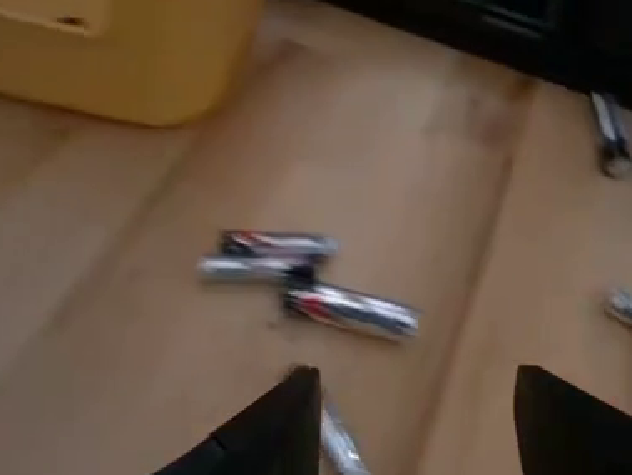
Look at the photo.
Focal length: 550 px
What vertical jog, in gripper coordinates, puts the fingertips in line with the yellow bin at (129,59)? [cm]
up by 6.8 centimeters
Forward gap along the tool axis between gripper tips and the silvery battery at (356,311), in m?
0.088 meters
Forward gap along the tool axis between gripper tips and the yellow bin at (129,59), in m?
0.127 meters
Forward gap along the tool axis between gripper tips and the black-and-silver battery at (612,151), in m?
0.179 meters
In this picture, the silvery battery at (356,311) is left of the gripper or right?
left
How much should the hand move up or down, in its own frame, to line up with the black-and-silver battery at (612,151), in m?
up by 0.029 meters
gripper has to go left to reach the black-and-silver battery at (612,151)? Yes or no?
no
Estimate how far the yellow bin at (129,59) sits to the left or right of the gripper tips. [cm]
left by 9.6 centimeters
